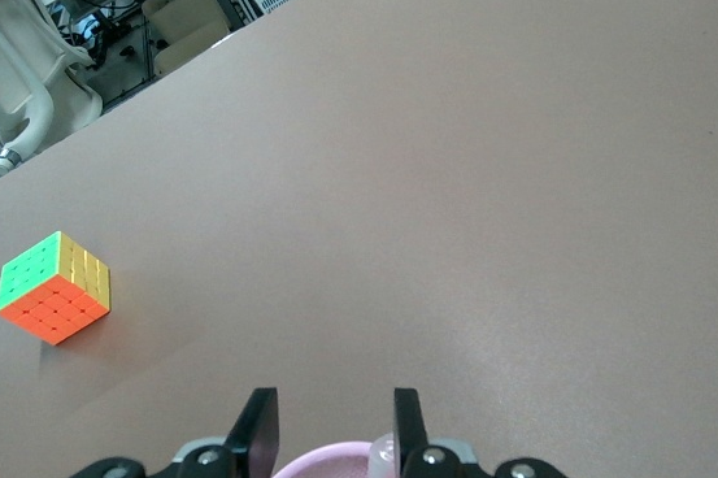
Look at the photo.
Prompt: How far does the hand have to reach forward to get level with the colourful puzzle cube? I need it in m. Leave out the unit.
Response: 0.242

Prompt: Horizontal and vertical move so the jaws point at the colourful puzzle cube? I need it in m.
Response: left by 0.243, then up by 0.004

